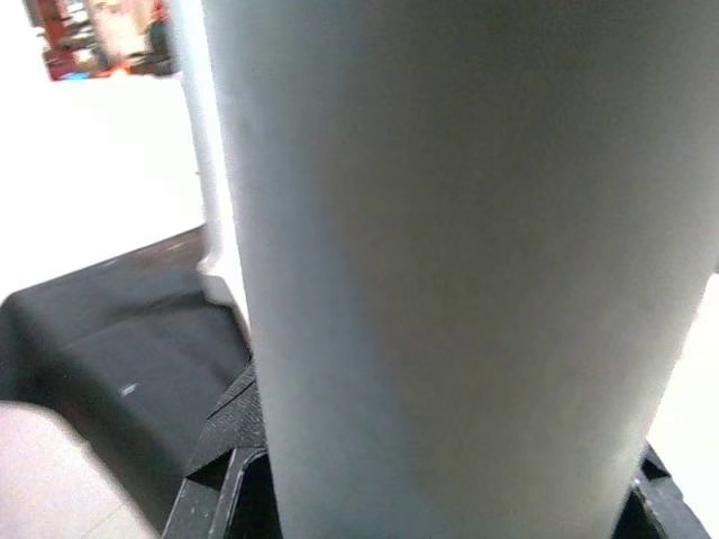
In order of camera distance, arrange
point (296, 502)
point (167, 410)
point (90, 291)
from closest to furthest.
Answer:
point (296, 502)
point (167, 410)
point (90, 291)

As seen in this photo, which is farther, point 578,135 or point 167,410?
point 167,410

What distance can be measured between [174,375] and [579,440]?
34.8 centimetres

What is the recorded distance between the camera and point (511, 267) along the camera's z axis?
0.139 feet

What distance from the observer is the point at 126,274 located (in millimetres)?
499

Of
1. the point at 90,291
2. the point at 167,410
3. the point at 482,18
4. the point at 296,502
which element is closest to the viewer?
the point at 482,18

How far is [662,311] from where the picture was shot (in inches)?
1.87

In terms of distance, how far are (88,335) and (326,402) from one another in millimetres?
420

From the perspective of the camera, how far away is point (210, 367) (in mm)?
358

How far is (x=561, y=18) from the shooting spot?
3.5 centimetres

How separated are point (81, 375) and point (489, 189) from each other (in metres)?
0.397

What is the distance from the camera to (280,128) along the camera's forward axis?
4.3cm

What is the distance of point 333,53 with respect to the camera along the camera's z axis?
0.038 metres

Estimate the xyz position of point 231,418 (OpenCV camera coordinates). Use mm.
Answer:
(-20, 24, 73)

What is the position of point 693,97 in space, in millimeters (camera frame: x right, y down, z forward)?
(29, -14, 38)

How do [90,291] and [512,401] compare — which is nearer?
[512,401]

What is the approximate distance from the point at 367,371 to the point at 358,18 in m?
0.034

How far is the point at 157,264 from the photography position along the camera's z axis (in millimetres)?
520

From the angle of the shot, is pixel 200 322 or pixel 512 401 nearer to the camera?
pixel 512 401

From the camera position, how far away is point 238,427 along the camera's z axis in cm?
7.1

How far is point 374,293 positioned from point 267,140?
0.018 meters

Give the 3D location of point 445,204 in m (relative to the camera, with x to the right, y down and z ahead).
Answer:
(0.008, -0.005, 0.041)
